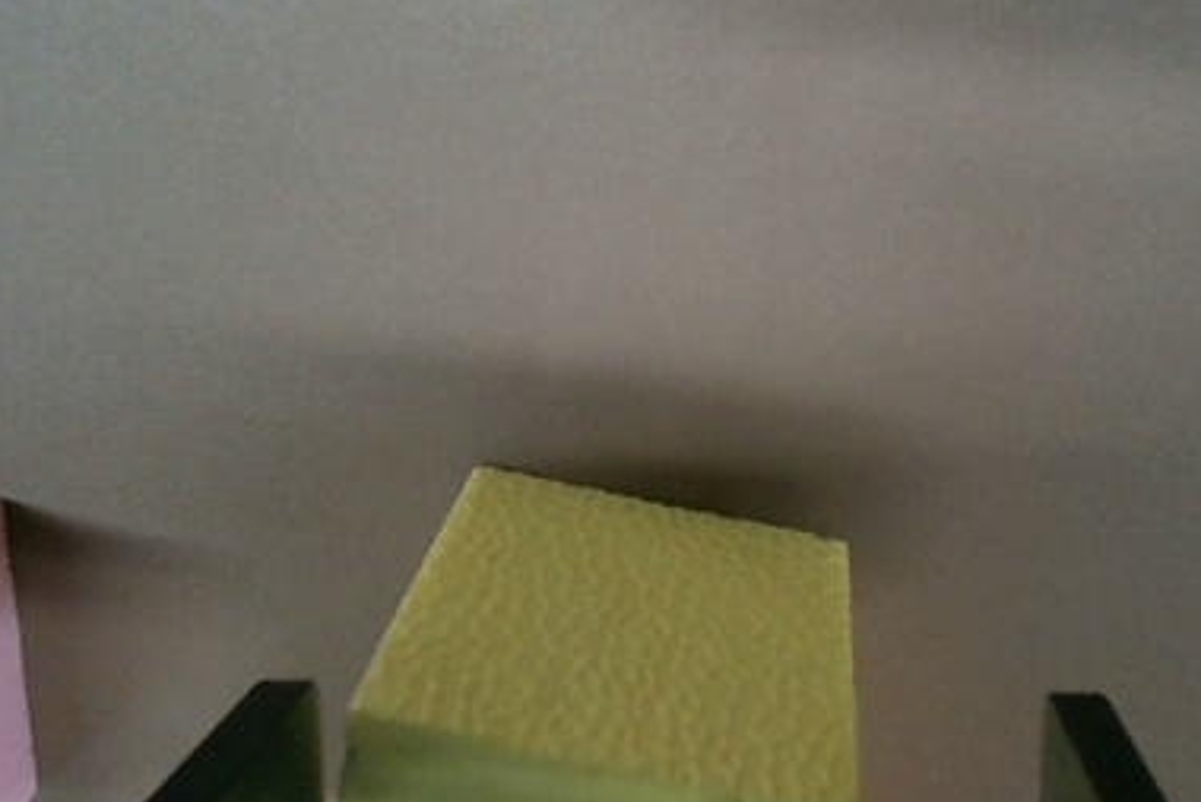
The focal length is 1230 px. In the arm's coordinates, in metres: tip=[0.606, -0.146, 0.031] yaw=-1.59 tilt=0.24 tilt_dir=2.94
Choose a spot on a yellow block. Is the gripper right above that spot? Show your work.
Yellow block: at (600, 784)
Spot straight below the gripper: (683, 757)
Offset right in the picture ≈ -0.007 m
Offset up in the picture ≈ 0.015 m, after correcting for the viewing angle (in raw pixels, the point is below the landing spot)
Picture right, in the arm's axes = (cos(yaw), sin(yaw)) = (cos(-1.59), sin(-1.59)) = (-0.019, -1.000)
Picture up, in the arm's axes = (-sin(yaw), cos(yaw)) = (1.000, -0.019)
Move = offset right × picture right + offset up × picture up = -0.007 × (-0.019, -1.000) + 0.015 × (1.000, -0.019) = (0.015, 0.007) m
Target = tip + move = (0.606, -0.146) + (0.015, 0.007) = (0.621, -0.139) m
Distance to move = √(0.015² + 0.007²) = 0.017 m
Lined up (within 0.02 m)? 0.017 < 0.02, so yes
